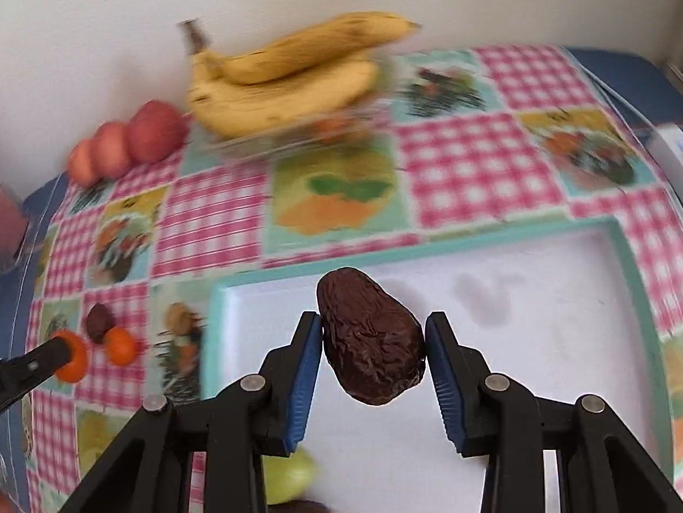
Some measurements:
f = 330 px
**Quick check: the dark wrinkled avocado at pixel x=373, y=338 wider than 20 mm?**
yes

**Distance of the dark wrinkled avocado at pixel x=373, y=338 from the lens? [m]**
0.105 m

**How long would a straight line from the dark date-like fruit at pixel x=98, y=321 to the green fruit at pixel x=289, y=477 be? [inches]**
8.9 in

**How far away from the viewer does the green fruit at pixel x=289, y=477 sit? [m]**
0.143 m

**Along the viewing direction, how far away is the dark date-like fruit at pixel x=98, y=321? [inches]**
8.6 in

